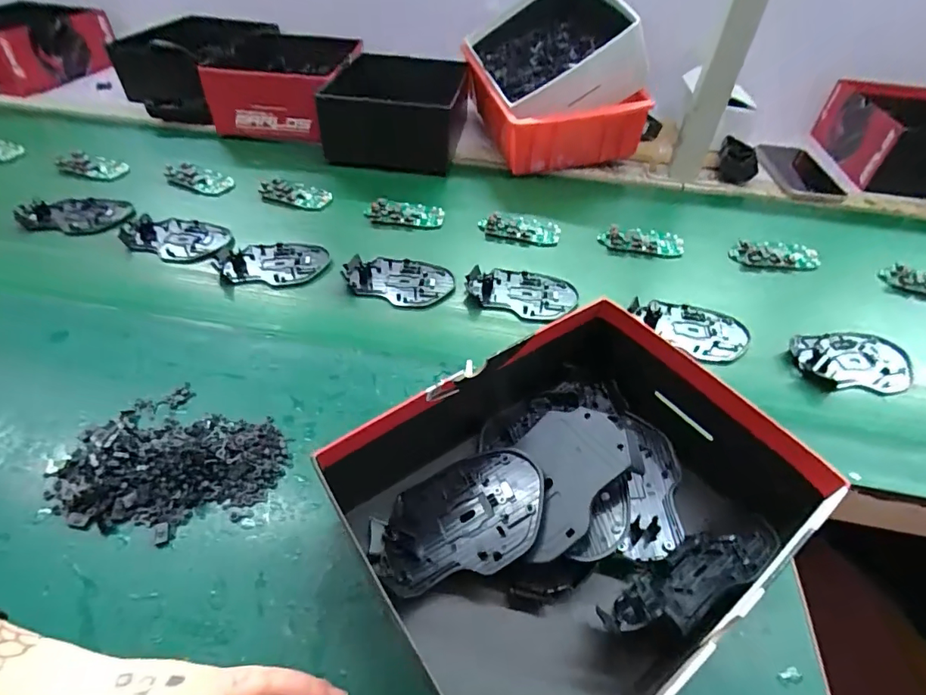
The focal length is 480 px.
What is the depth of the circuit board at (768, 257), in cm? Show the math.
Edge pixels: (727, 254), (819, 259)
Real span ≈ 10.9 cm
Span in pixels = √((819 - 727)² + (259 - 254)²) = 92 px
Distance = focal length · real span / span in pixels = 480 · 10.9 / 92 = 56.9 cm
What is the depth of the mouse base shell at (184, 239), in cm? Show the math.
Edge pixels: (119, 230), (234, 244)
Real span ≈ 13.2 cm
Span in pixels = √((234 - 119)² + (244 - 230)²) = 116 px
Distance = focal length · real span / span in pixels = 480 · 13.2 / 116 = 54.6 cm
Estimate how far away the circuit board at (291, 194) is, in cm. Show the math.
Edge pixels: (259, 185), (331, 202)
Real span ≈ 9.6 cm
Span in pixels = √((331 - 259)² + (202 - 185)²) = 74 px
Distance = focal length · real span / span in pixels = 480 · 9.6 / 74 = 62.3 cm
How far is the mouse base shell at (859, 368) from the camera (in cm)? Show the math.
Edge pixels: (790, 354), (912, 369)
Real span ≈ 11.7 cm
Span in pixels = √((912 - 790)² + (369 - 354)²) = 123 px
Distance = focal length · real span / span in pixels = 480 · 11.7 / 123 = 45.7 cm
